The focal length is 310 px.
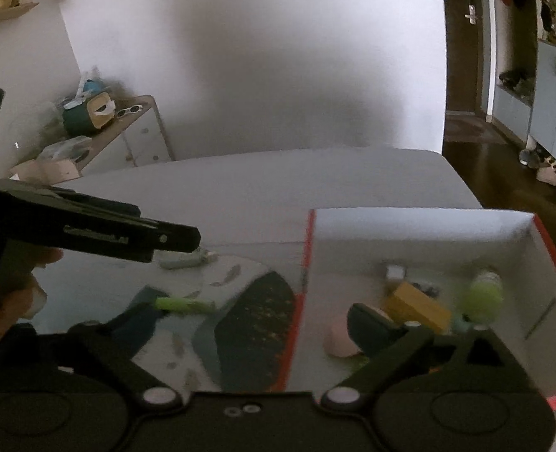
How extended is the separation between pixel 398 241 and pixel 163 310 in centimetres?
29.6

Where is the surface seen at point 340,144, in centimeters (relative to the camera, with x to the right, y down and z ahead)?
(26.5, -34.2, 127.6)

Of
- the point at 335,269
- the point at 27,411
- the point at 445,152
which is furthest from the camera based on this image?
the point at 445,152

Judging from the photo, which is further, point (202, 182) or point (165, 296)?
point (202, 182)

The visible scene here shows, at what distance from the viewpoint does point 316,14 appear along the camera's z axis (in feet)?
3.071

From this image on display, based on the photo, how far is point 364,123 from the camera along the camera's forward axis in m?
1.203

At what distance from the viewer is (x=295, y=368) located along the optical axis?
11.66 inches

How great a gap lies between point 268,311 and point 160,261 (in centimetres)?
18.8

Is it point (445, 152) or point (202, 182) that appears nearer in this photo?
point (202, 182)

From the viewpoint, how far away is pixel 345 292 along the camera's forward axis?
352 millimetres

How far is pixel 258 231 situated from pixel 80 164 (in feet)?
2.176

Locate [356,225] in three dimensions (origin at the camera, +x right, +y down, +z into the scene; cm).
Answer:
(8.3, -0.1, 32.7)

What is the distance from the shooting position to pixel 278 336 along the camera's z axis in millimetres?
329

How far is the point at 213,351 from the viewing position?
1.061ft

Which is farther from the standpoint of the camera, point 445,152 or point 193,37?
point 445,152

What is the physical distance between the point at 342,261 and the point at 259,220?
0.171 meters

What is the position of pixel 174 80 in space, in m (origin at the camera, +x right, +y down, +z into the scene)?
(-0.407, -0.593, 1.122)

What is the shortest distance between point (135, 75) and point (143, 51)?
112 millimetres

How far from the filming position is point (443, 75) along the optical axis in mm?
1026

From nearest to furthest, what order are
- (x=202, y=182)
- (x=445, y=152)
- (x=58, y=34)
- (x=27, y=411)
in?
(x=27, y=411) → (x=202, y=182) → (x=58, y=34) → (x=445, y=152)

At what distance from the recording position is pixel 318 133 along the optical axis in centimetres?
125.0

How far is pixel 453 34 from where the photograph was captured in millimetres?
1895

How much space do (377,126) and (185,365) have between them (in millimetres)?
1177
